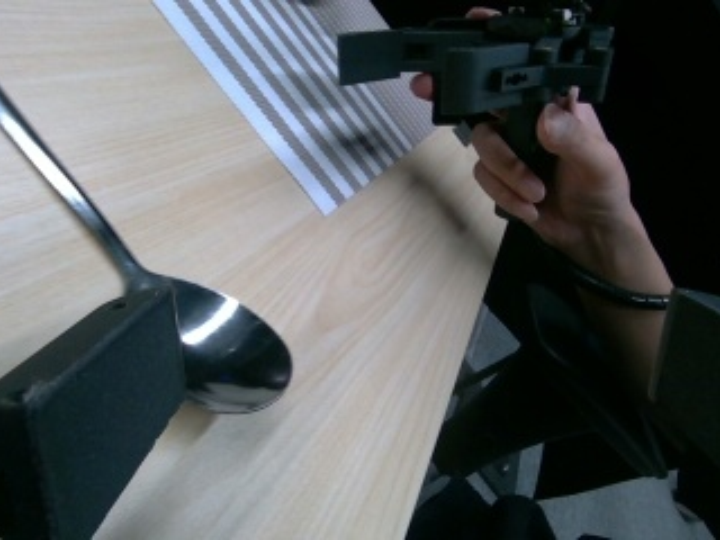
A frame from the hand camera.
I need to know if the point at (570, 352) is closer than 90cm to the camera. yes
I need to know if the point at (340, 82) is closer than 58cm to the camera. yes
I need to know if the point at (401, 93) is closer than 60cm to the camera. yes
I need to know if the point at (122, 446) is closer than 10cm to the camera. yes
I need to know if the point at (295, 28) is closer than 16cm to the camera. no
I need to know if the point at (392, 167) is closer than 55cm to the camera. yes
